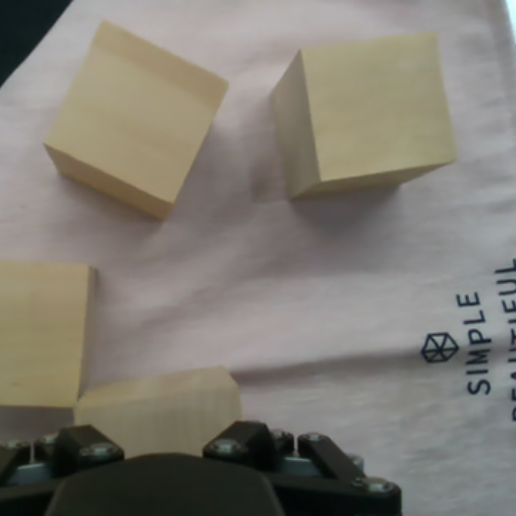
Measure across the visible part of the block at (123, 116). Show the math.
Physical size ≈ 5.8 cm
Opposite edges: (69, 90), (196, 151)
Size in the image = √((196 − 69)² + (151 − 90)²) = 141 px
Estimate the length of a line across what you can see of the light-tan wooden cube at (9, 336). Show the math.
Physical size ≈ 5.7 cm
Opposite edges: (6, 405), (14, 262)
Size in the image = √((14 − 6)² + (405 − 262)²) = 143 px
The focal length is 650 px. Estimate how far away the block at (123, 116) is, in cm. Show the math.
Depth = focal length × physical size / size in the image = 650 × 5.8 / 141 = 26.7 cm
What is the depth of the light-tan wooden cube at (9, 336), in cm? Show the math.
Depth = focal length × physical size / size in the image = 650 × 5.7 / 143 = 25.9 cm
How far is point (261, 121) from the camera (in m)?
0.332
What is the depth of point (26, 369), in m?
0.261
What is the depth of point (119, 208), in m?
0.325
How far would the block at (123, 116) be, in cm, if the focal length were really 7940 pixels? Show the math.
Depth = focal length × physical size / size in the image = 7940 × 5.8 / 141 = 326.6 cm
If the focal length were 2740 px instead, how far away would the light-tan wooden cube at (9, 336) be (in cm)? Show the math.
Depth = focal length × physical size / size in the image = 2740 × 5.7 / 143 = 109.2 cm
